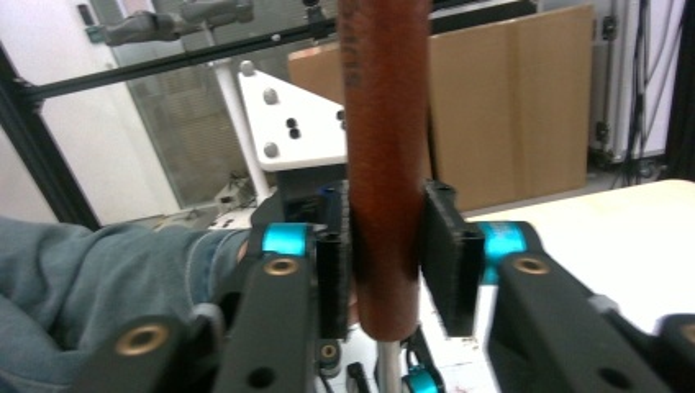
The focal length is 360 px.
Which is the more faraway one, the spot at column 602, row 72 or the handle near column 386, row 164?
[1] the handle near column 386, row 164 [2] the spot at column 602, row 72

2

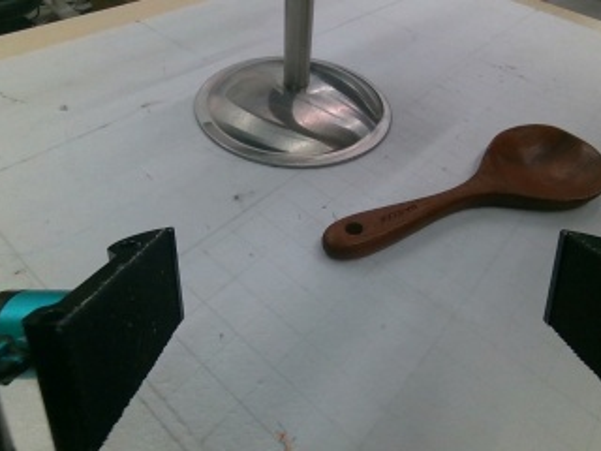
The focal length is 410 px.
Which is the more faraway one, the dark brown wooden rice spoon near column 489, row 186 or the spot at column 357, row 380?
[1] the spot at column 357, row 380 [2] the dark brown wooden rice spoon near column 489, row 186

2

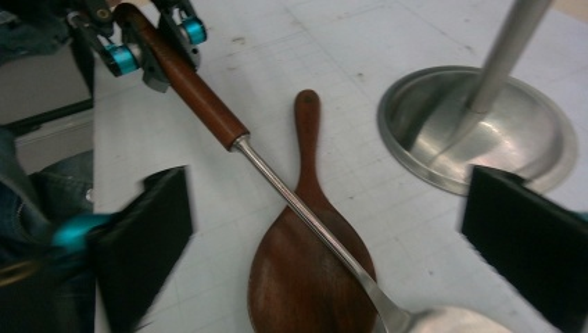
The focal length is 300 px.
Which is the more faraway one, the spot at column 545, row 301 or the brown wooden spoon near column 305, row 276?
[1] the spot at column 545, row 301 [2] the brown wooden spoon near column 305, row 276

2

